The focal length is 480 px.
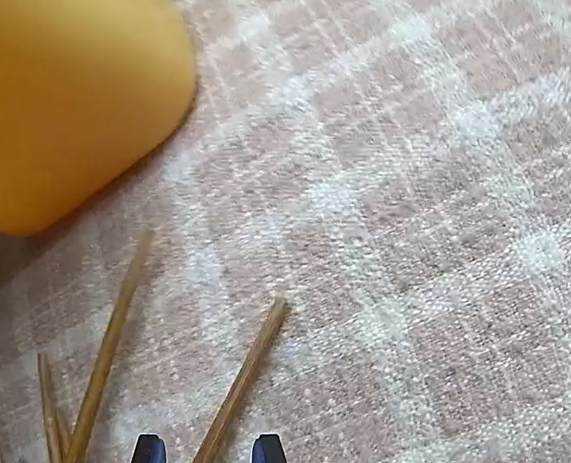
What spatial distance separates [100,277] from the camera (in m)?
0.168

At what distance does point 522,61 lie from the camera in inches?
4.80

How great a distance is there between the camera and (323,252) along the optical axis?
0.133 metres

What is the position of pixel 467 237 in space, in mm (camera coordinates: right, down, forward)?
(47, 0, 118)

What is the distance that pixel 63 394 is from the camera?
0.535ft

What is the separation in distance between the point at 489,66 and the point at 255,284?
96 mm

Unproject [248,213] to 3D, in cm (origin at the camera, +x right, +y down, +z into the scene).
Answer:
(-1.1, -0.6, 14.7)

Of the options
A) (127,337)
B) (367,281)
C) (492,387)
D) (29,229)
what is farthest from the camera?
(29,229)

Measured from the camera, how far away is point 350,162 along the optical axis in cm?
13.7

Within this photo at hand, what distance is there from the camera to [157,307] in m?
0.153

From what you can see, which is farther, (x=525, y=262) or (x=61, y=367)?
(x=61, y=367)

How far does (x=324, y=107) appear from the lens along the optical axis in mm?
145

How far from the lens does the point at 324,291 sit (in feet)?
0.427

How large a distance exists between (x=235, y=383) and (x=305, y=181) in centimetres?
6.3

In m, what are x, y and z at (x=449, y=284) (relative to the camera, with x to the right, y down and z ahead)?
(0.042, 0.012, 0.117)

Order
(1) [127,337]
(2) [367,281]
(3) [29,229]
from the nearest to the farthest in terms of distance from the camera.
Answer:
(2) [367,281], (1) [127,337], (3) [29,229]

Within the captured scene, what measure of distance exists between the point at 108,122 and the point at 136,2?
4.1cm

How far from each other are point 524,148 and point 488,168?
12mm

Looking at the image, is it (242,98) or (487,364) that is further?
(242,98)

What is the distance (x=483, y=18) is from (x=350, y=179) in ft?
0.228

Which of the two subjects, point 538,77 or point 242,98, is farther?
point 242,98

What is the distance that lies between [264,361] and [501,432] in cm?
6.8

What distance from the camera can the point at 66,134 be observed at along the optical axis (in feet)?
0.459
